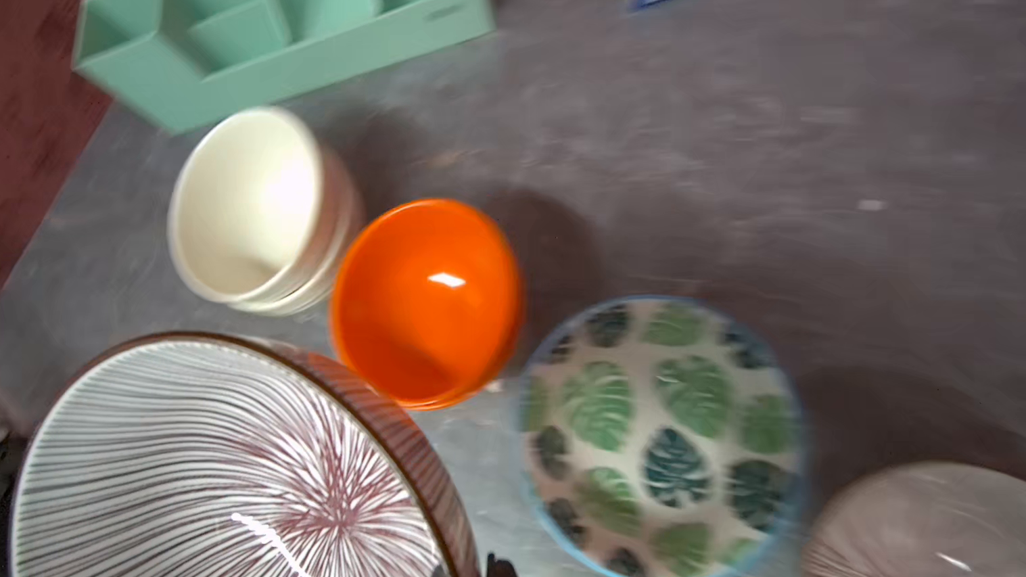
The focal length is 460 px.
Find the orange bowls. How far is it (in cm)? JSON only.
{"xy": [425, 298], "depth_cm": 29.6}
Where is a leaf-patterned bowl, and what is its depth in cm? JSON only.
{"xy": [662, 440], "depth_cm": 24.6}
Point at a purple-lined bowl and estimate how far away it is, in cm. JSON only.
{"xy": [220, 536], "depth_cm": 13.3}
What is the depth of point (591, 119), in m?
0.323
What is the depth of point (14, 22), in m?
0.461
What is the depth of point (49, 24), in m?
0.483
